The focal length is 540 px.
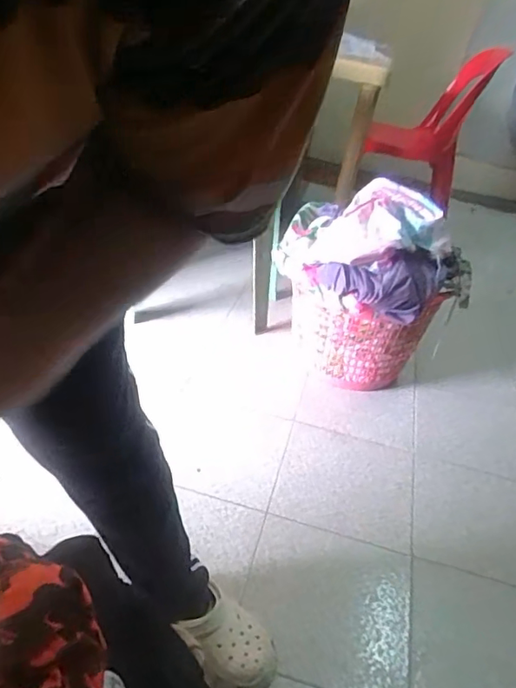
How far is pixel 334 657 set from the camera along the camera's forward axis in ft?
2.869

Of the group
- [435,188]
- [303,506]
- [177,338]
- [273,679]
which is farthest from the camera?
[435,188]

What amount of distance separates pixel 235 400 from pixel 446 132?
4.155 ft

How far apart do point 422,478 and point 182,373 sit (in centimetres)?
79.4

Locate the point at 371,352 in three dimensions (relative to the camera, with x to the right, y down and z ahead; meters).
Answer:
(0.284, 0.022, 1.357)

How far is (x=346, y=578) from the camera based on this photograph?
1.003m

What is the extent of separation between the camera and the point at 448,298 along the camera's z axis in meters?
1.263

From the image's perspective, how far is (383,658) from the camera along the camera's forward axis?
2.869 ft

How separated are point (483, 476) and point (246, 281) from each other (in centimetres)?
85.8

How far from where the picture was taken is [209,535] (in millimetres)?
1045

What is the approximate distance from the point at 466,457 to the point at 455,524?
0.217m

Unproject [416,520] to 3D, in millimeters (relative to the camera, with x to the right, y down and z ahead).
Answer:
(332, 371, 1126)

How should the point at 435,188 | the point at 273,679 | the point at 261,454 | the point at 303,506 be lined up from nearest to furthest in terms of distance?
the point at 273,679
the point at 303,506
the point at 261,454
the point at 435,188

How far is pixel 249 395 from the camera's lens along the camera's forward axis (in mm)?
1515

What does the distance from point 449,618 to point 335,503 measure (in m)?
0.300

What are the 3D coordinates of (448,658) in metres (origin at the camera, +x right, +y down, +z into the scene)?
(0.319, 0.527, 0.896)

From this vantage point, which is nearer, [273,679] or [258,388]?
[273,679]

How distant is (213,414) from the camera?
150.5cm

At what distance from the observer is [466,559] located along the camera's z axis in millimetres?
1080

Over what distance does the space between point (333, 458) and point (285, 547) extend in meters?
0.279

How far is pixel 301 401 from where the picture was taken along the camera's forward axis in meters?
1.401

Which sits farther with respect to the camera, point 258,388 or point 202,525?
point 258,388
